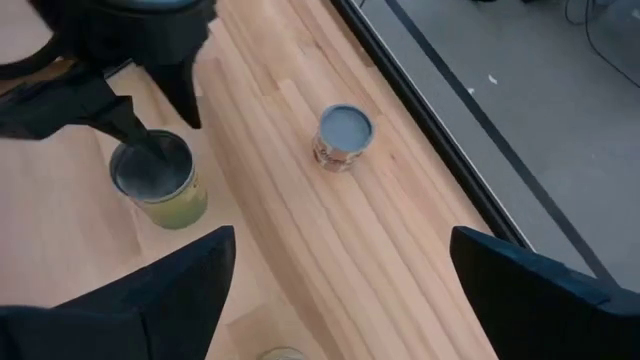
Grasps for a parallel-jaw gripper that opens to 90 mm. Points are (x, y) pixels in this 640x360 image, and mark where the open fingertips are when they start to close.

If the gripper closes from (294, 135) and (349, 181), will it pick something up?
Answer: No

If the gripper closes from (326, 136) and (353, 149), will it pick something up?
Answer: No

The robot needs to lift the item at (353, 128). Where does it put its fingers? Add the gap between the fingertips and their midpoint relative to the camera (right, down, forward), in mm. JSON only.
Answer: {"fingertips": [[309, 125], [371, 157]], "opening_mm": 86, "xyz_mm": [29, -52, 405]}

